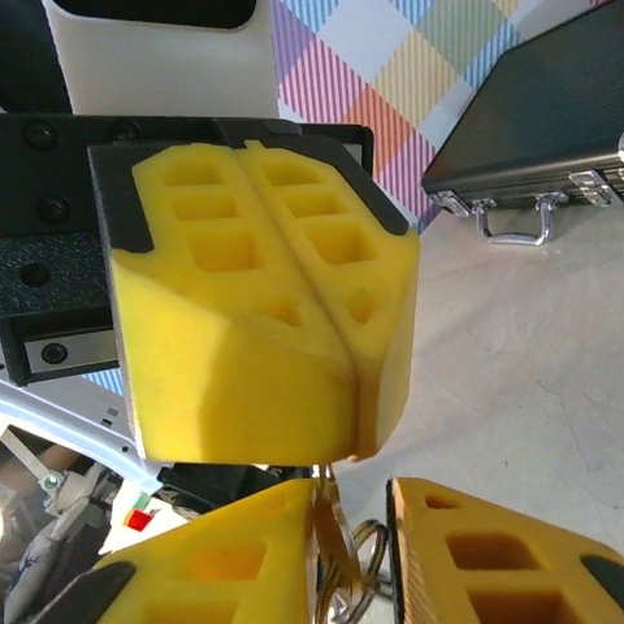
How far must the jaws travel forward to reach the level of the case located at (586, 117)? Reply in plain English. Along the gripper's pointing direction, the case located at (586, 117) lies ahead of the fingertips by 353 mm.
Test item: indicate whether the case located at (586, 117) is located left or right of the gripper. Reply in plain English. For alignment with the case located at (586, 117), the direction of travel is right.
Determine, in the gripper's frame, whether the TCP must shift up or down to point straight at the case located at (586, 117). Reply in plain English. In gripper coordinates, the vertical direction toward the case located at (586, 117) is up.
